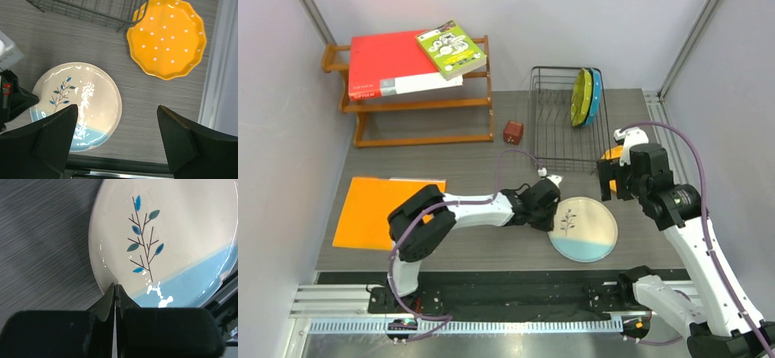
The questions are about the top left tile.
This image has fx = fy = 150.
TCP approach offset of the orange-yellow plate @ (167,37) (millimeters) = 247
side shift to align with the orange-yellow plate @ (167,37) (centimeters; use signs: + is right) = 12.0
